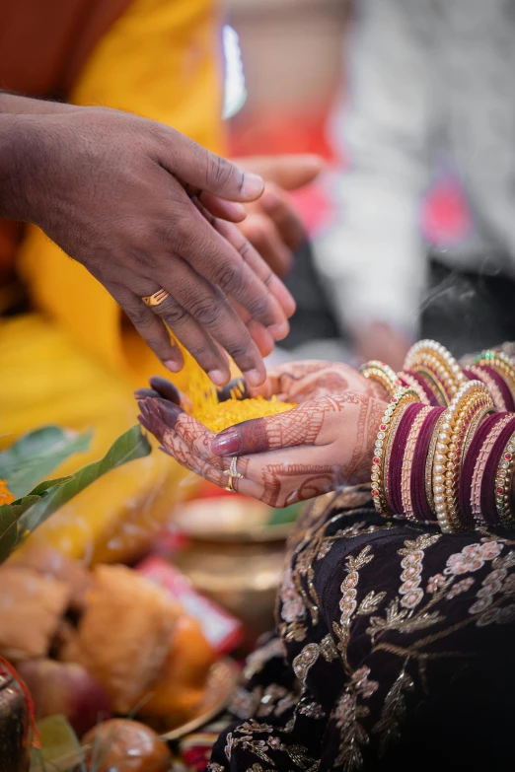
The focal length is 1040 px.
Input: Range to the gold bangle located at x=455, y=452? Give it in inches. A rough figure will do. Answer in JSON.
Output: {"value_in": 20}
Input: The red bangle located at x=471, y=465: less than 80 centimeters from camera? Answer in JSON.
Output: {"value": true}
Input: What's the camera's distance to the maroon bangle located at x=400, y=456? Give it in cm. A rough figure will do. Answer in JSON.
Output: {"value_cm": 52}
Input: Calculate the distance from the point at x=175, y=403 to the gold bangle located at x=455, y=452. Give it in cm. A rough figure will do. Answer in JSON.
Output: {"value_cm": 15}
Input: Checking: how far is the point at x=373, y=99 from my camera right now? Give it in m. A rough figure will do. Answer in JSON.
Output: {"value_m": 0.77}
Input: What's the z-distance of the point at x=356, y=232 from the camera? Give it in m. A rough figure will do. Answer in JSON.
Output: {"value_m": 0.73}
